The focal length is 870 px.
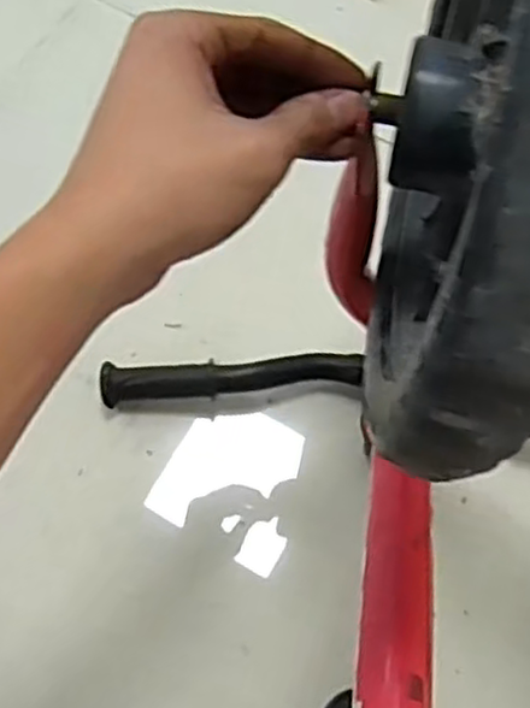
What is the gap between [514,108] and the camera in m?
0.21

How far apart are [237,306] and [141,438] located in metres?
0.14

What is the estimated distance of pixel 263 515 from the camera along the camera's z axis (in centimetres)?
103.8

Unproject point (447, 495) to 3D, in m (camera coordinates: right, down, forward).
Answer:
(0.141, 0.109, 0.675)

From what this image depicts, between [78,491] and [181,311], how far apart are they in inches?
6.58

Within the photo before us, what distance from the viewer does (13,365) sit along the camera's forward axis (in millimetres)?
276

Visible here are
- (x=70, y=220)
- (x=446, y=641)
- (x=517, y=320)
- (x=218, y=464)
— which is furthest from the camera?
(x=218, y=464)

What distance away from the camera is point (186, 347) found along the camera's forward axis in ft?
2.38

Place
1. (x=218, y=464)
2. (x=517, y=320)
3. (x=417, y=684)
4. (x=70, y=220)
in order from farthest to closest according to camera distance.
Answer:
(x=218, y=464) → (x=417, y=684) → (x=70, y=220) → (x=517, y=320)

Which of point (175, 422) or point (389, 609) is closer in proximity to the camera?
point (389, 609)

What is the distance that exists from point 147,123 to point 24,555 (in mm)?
459

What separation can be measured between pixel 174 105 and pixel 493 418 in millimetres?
145

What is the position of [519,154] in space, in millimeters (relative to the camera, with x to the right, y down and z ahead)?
(62, -49, 209)

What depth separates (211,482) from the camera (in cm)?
105.0

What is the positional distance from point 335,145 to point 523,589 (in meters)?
0.44

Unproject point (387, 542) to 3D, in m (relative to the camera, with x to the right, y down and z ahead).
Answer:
(0.064, 0.099, 0.463)

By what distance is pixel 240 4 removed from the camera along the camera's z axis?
81.8cm

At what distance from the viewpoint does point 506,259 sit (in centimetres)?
21.6

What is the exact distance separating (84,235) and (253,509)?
2.610ft

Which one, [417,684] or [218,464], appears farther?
[218,464]

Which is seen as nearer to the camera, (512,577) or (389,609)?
(389,609)

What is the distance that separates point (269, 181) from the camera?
0.30 metres

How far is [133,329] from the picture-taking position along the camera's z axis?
2.326 feet
